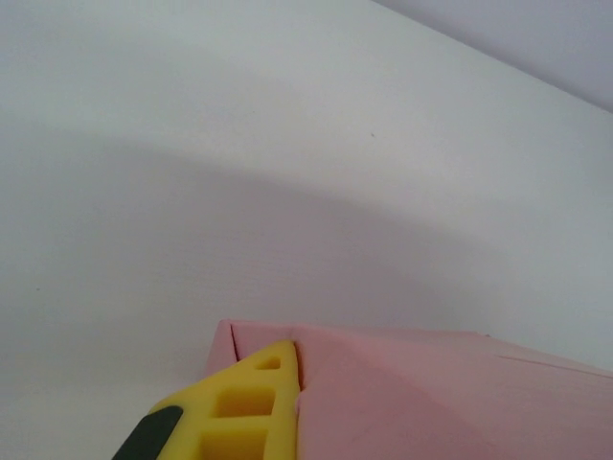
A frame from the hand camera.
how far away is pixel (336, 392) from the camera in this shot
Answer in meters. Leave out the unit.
0.07
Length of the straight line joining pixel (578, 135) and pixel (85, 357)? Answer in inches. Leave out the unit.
22
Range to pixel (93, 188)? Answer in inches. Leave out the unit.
7
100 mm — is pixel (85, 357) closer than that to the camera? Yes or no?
no
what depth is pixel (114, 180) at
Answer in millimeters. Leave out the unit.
185
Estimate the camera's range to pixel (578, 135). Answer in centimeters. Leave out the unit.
47
